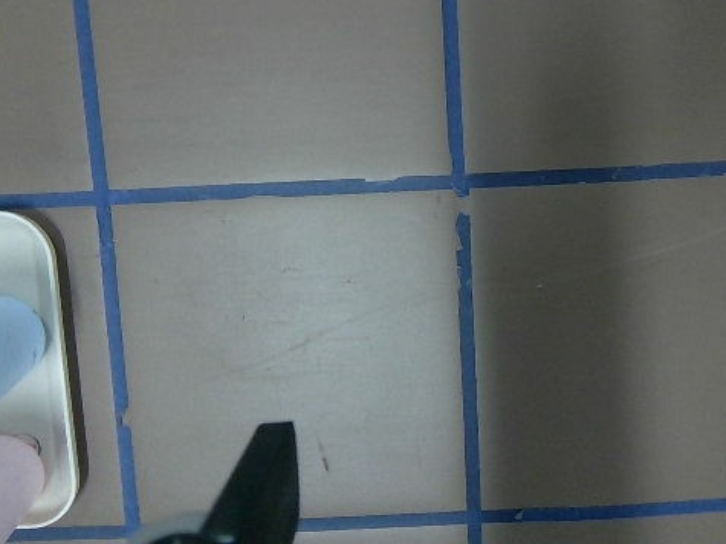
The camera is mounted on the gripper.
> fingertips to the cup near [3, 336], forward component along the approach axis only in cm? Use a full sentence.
Looking down the gripper's axis, the fingertips are behind the cup near [3, 336] by 26.3 cm.
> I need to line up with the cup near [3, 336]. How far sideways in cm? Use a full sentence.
Taken left-right from the claw, the cup near [3, 336] is located 29.0 cm to the left.
